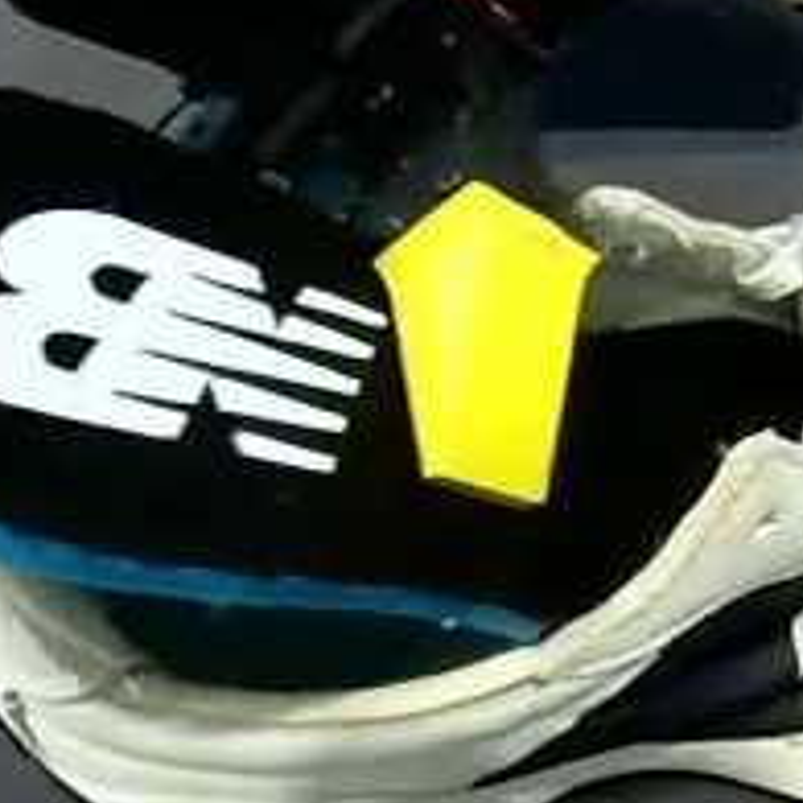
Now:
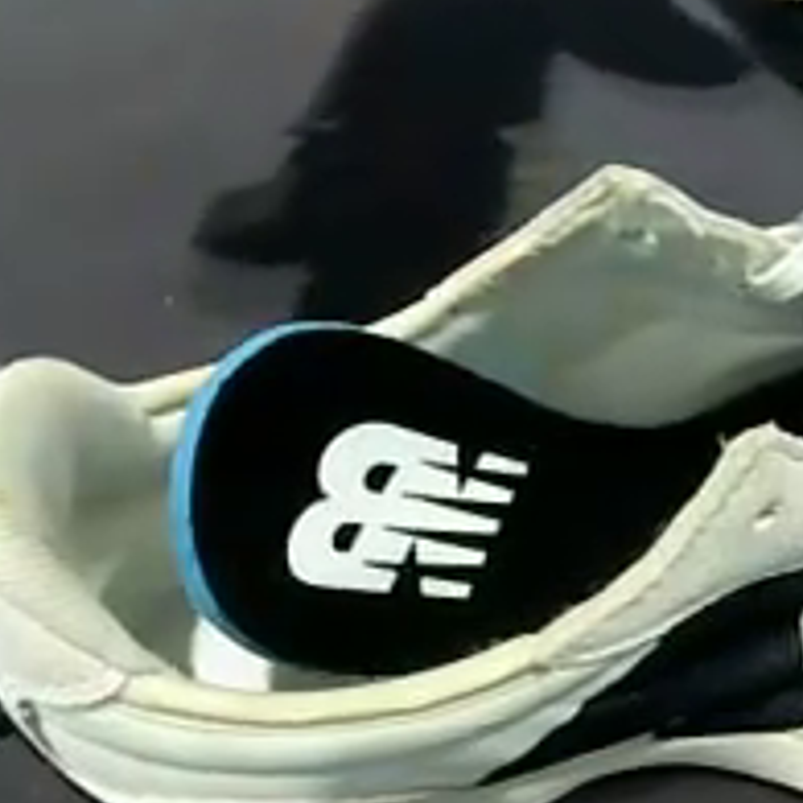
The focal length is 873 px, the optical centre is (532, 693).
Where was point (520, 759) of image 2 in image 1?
[513, 766]
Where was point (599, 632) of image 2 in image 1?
[599, 645]
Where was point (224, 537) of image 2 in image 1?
moved
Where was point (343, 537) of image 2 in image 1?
moved
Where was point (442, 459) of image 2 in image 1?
moved
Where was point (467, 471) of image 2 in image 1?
moved
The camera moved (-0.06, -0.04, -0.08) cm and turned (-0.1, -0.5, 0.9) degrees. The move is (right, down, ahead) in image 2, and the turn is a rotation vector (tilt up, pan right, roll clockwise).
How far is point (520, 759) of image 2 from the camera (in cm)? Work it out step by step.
Match in image 1: (513, 766)
Lens distortion: small
Corrected for the turn = (513, 766) rotated by (0.1, 0.5, -0.9) degrees = (522, 765)
Shift in y = 765 - 759 = 6 px, too small to triangulate
Depth: about 14.9 cm
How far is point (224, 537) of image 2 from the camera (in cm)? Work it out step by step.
Match in image 1: it moved, so can't triangulate
Depth: about 12.2 cm
